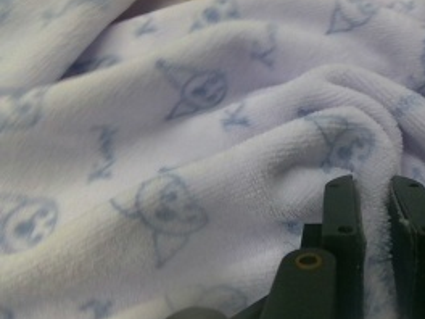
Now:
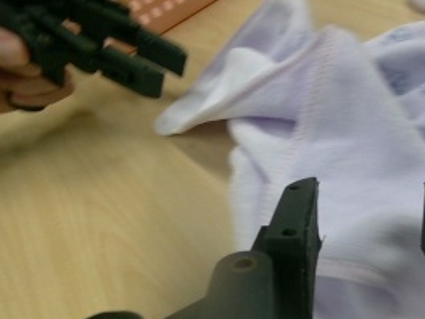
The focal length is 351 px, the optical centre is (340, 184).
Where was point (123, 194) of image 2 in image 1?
out of view
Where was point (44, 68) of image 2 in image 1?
out of view
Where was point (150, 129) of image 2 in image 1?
out of view
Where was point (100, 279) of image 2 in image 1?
out of view
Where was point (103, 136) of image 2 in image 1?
out of view
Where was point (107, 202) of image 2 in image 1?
out of view
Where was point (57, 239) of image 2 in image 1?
out of view
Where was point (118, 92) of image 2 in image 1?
out of view
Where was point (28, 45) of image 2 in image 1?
out of view
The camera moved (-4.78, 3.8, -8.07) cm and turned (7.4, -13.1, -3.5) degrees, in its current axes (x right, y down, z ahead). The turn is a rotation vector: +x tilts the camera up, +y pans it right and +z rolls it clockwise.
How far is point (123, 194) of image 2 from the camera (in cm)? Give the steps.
In image 1: out of view, so can't triangulate
Depth ≈ 24.5 cm
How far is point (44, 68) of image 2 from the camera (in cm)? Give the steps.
In image 1: out of view, so can't triangulate
Depth ≈ 24.7 cm
